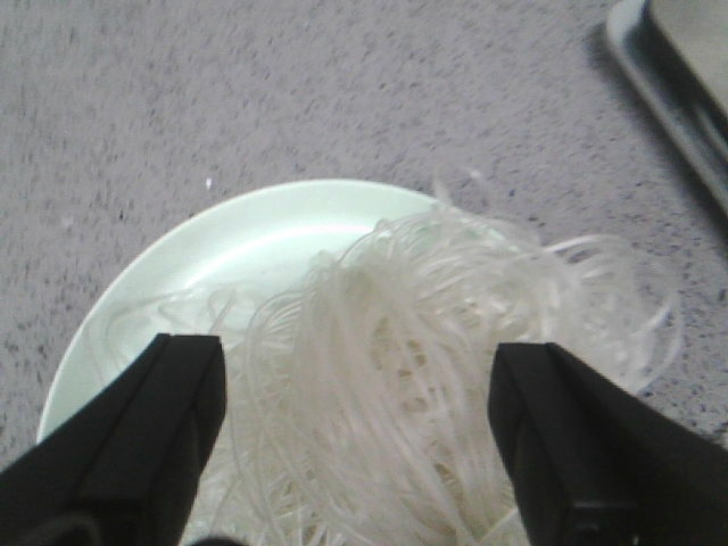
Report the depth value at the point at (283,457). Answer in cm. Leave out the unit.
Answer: 16.2
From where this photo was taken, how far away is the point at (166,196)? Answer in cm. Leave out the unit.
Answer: 23.0
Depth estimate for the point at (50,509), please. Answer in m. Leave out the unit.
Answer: 0.065
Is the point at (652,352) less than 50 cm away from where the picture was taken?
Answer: Yep
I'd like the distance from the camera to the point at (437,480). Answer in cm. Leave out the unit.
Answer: 13.4
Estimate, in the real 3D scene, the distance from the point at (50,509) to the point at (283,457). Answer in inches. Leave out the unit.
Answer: 4.0
